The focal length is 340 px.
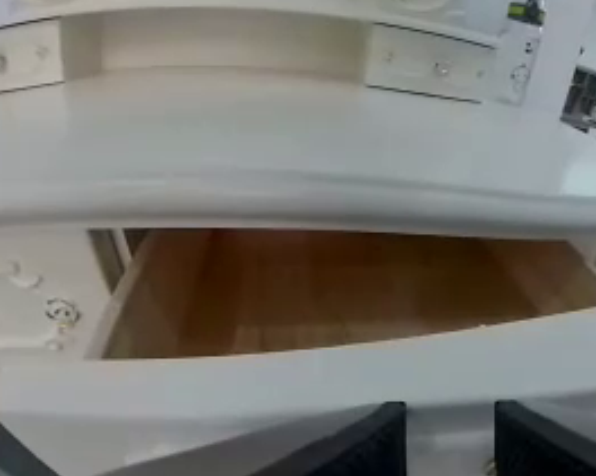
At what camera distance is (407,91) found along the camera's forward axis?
39.6 centimetres

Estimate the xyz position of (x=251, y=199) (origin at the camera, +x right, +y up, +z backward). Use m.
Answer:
(-0.022, 0.018, -0.170)

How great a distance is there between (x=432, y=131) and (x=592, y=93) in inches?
165.43

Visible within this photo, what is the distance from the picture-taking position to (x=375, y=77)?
1.303 feet

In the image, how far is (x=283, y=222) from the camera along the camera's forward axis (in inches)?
6.88

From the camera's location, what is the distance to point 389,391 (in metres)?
0.10

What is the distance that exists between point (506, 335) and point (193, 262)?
0.825ft

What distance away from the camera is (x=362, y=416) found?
0.286ft

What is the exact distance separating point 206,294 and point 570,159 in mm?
326

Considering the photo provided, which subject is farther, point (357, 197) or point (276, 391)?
point (357, 197)

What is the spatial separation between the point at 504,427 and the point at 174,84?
1.374 feet

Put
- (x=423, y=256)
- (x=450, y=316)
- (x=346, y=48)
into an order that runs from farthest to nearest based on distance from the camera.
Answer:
(x=346, y=48) > (x=423, y=256) > (x=450, y=316)

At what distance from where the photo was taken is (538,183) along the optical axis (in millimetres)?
166

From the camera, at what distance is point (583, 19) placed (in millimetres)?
422

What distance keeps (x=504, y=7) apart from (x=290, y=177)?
0.54 metres

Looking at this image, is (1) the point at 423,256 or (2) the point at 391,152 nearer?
(2) the point at 391,152

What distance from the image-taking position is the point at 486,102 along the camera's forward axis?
43.3 centimetres

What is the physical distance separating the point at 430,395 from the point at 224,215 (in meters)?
0.12

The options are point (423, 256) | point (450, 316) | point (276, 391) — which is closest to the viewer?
point (276, 391)

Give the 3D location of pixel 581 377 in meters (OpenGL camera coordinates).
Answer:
(0.097, -0.054, -0.088)

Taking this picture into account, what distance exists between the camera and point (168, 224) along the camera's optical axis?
18.2 centimetres

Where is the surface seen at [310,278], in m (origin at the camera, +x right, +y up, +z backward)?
(0.010, -0.035, -0.306)

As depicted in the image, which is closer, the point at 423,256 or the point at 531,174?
the point at 531,174
